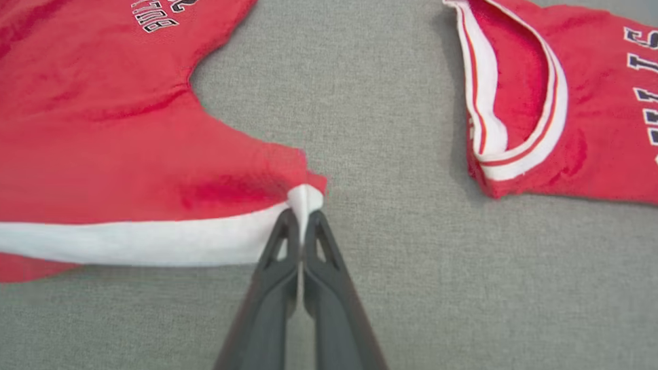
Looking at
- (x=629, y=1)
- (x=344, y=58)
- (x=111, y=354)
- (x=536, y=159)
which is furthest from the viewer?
(x=629, y=1)

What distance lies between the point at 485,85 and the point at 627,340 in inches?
7.39

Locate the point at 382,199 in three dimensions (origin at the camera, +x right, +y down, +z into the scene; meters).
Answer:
(0.036, 0.009, 0.228)

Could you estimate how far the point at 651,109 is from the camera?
0.816 feet

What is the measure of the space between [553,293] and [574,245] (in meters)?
0.037

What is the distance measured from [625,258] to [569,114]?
10.4 centimetres

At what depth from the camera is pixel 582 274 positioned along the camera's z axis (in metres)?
0.222

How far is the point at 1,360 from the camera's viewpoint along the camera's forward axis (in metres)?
0.184

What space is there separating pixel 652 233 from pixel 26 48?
48.1 cm

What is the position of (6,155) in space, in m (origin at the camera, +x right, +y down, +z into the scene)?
(-0.210, -0.020, 0.197)

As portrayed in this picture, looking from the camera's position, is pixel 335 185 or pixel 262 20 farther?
pixel 262 20

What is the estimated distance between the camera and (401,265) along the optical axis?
8.49 inches

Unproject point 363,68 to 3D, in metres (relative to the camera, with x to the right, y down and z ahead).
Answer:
(0.026, -0.090, 0.262)

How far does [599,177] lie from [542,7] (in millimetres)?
152

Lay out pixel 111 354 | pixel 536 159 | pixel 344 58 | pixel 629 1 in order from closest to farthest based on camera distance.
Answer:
1. pixel 111 354
2. pixel 536 159
3. pixel 344 58
4. pixel 629 1

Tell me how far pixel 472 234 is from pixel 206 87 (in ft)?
0.708

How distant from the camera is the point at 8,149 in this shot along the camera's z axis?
0.652ft

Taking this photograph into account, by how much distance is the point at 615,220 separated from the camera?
0.777 feet

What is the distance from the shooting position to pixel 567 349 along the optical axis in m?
0.207

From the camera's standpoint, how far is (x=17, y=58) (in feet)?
0.768

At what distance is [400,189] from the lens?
23.1cm

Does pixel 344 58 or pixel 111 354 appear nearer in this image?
pixel 111 354
